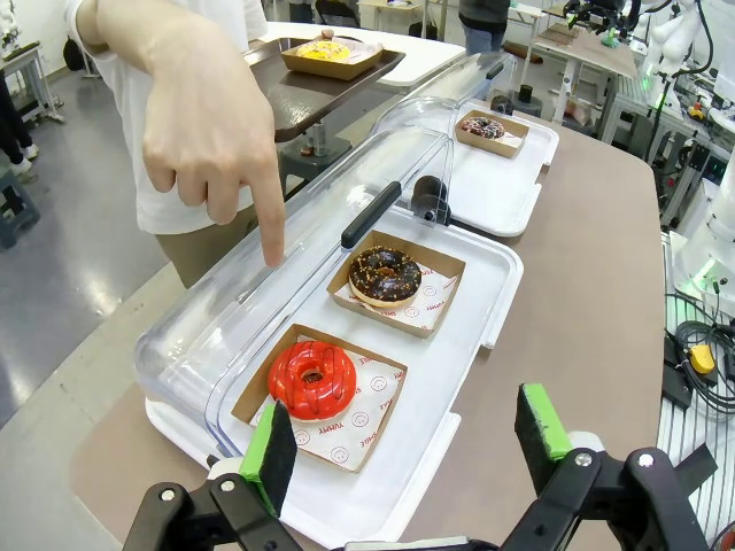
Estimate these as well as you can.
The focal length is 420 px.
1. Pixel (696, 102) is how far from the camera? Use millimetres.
1704 mm
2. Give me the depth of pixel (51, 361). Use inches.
53.1 in
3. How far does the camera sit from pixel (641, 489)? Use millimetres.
72 mm
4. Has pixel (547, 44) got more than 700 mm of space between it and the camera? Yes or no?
yes
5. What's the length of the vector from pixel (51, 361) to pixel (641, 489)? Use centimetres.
188.6 cm
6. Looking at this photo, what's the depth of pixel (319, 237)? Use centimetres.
33.3 cm
